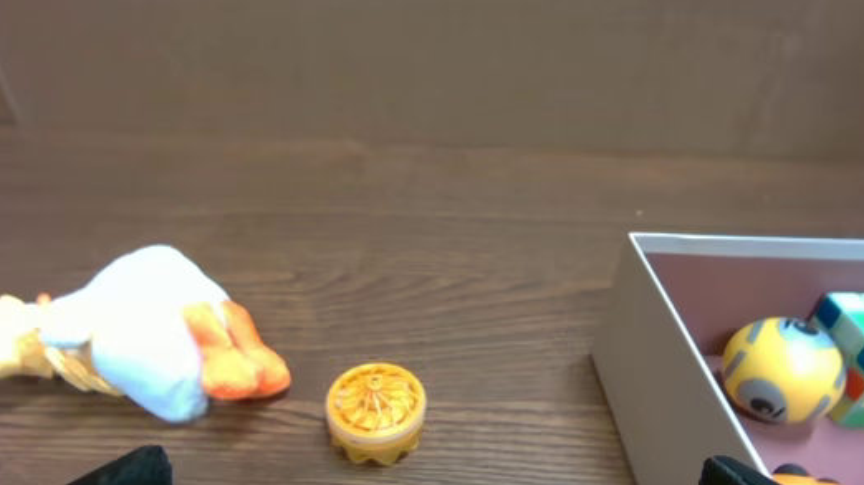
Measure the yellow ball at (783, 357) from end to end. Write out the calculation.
Real size ≈ 5.6 cm
Opposite edges: (783, 318), (783, 422)
Apparent size = 422 - 318 = 104 px
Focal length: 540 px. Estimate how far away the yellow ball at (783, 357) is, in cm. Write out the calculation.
Depth = focal length × real size / apparent size = 540 × 5.6 / 104 = 29.1 cm
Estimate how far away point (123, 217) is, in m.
0.45
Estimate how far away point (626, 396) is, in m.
0.29
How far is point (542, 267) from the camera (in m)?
0.42
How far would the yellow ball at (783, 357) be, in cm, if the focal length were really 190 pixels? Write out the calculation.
Depth = focal length × real size / apparent size = 190 × 5.6 / 104 = 10.2 cm
